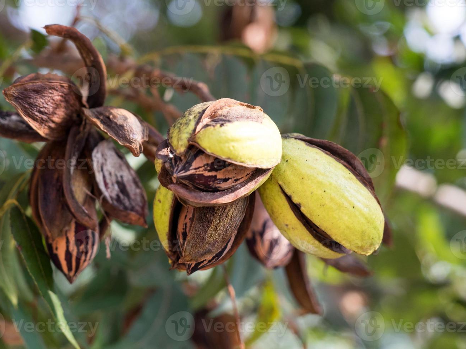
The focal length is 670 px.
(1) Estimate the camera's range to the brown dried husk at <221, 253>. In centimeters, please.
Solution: 20.7
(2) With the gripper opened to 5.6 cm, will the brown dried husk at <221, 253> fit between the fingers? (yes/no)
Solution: Yes
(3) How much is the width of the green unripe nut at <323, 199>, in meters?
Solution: 0.031
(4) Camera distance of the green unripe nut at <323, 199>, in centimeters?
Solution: 19.6
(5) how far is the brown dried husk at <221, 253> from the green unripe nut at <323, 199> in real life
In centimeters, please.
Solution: 3.5
